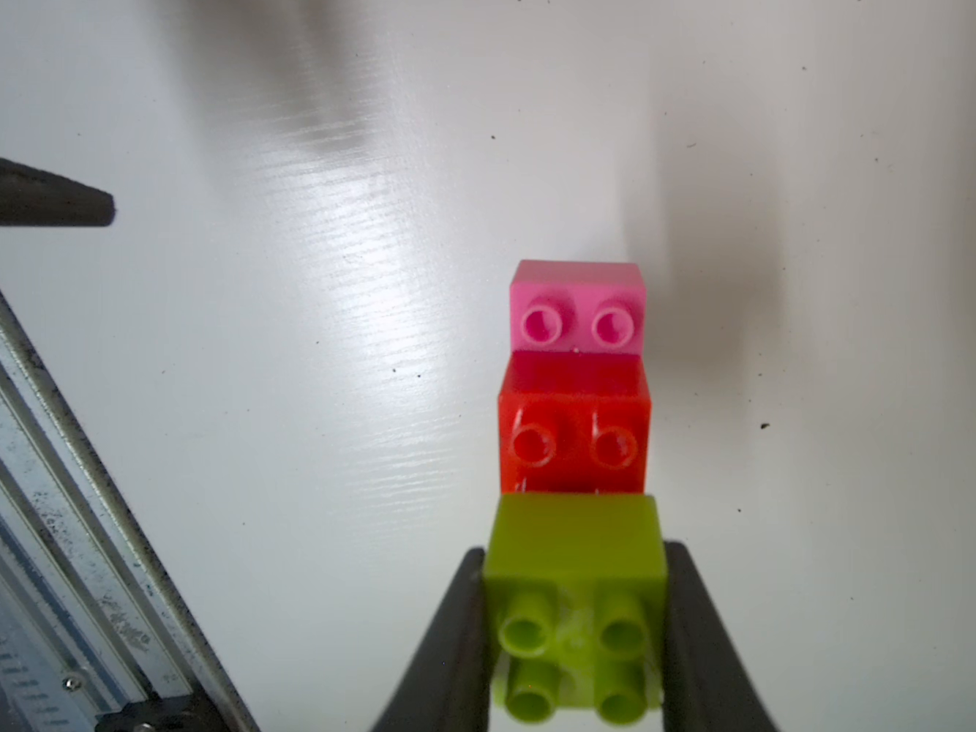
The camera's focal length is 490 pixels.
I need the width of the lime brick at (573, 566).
About 0.03 m.
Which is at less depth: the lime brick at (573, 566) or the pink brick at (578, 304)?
The lime brick.
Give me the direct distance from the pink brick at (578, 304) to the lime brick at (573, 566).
About 0.05 m.
